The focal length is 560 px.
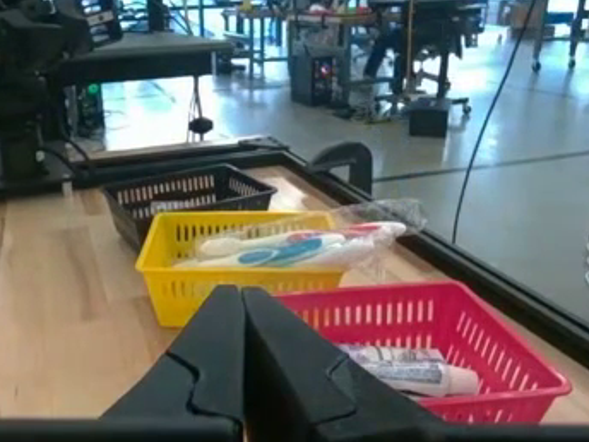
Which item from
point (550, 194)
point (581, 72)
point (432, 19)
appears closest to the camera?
point (550, 194)

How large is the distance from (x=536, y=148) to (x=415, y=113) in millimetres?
828

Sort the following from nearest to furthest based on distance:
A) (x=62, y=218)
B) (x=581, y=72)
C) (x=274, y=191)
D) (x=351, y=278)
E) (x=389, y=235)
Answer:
(x=389, y=235)
(x=351, y=278)
(x=274, y=191)
(x=62, y=218)
(x=581, y=72)

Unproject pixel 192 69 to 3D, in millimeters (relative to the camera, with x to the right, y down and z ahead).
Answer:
(-212, -314, 1130)

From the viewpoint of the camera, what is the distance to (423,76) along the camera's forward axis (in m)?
4.611

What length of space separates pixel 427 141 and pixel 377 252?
3851 mm

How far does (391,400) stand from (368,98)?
16.110 ft

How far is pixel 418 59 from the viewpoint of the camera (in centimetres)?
445.0

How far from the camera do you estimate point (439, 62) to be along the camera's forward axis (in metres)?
4.781

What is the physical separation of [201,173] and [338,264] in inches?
11.00

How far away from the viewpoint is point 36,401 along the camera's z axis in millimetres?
333

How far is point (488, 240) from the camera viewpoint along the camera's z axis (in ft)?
8.725

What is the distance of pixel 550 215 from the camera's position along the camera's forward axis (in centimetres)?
295.3

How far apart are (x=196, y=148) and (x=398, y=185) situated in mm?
2522

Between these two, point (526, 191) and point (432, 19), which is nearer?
point (526, 191)

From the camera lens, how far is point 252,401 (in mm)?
85

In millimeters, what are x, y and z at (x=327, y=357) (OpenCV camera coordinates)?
(4, 18, 77)

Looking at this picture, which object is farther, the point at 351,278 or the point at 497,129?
the point at 497,129

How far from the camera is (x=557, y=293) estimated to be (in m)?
2.236

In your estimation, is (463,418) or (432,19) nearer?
(463,418)

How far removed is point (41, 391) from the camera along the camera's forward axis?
0.342m

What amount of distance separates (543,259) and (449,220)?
470mm

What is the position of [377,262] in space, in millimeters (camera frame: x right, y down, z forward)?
(73, 38, 535)
